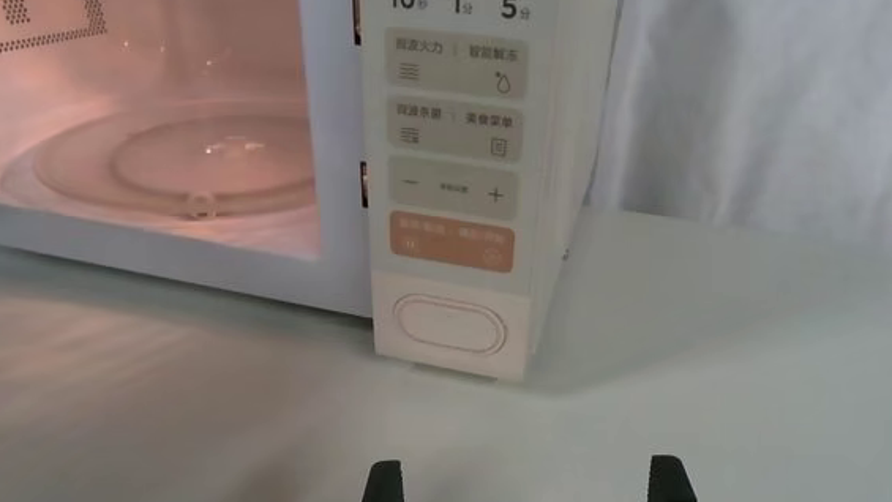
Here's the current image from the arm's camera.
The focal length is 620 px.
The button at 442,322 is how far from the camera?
Around 30.7 cm
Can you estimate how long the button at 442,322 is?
Around 5.8 cm
